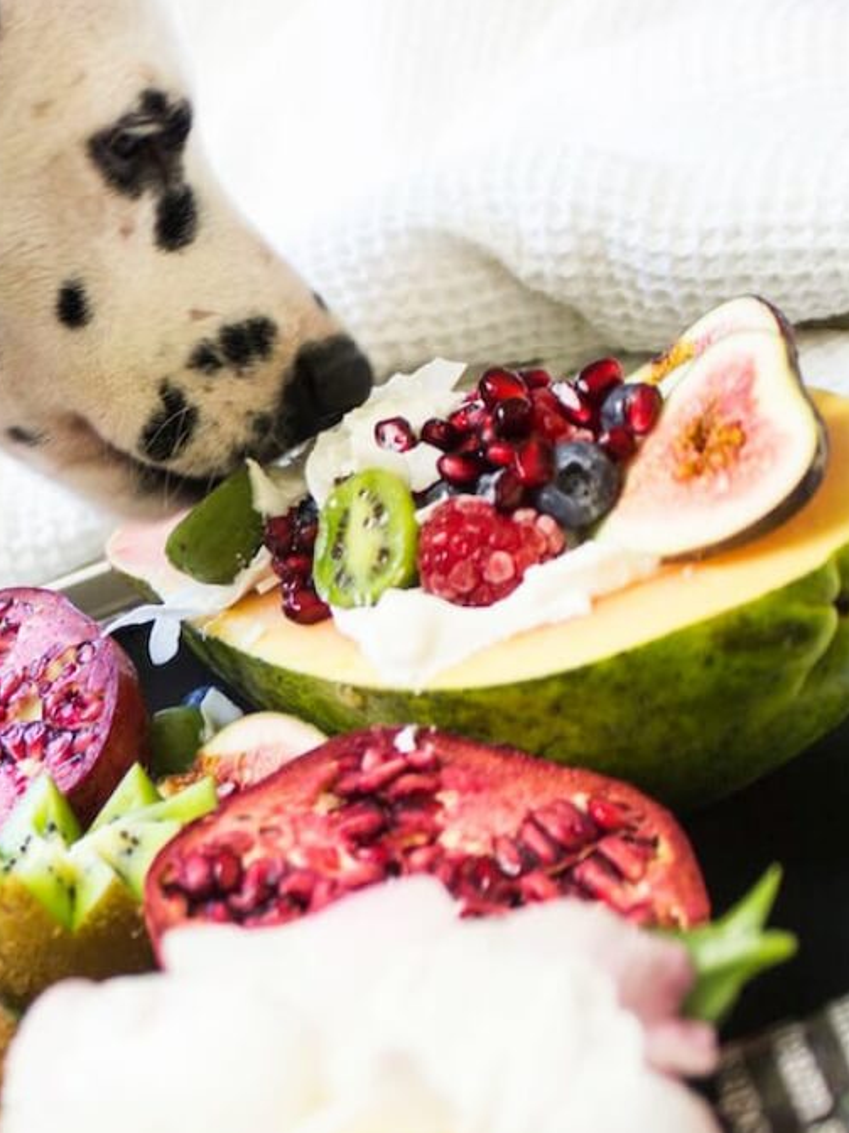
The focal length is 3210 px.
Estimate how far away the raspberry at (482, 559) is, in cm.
60.4
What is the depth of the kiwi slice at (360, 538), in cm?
62.4
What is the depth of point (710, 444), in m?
0.591
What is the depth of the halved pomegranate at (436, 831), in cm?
53.7
